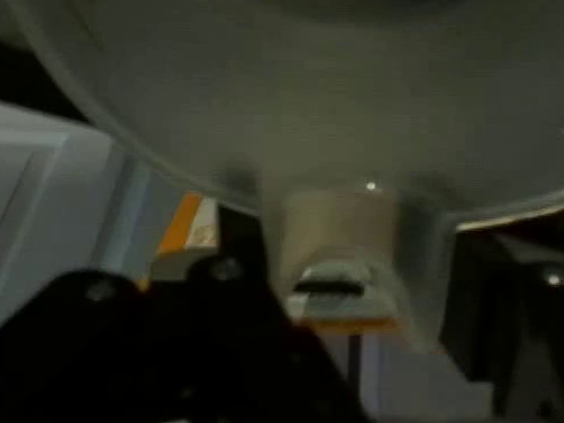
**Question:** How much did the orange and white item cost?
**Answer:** Can't tell from the photo.

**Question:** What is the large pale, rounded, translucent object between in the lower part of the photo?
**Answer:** Its narrower lower part is between the dark gripper fingers.

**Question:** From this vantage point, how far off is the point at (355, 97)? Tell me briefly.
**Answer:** 19.1cm from the camera.

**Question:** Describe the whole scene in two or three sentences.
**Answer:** The view is dim and blurry, with a large pale, rounded, see-through object filling the top. Dark gripper parts reach in from the lower corners, and bits of something orange and white show behind them. Pale panelled surfaces, perhaps cabinet doors, are in the background.

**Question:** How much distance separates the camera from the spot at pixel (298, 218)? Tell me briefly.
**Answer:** 15.6cm from the camera.

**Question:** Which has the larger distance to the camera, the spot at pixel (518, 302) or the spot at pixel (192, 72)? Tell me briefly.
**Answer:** My answer is the spot at pixel (192, 72).

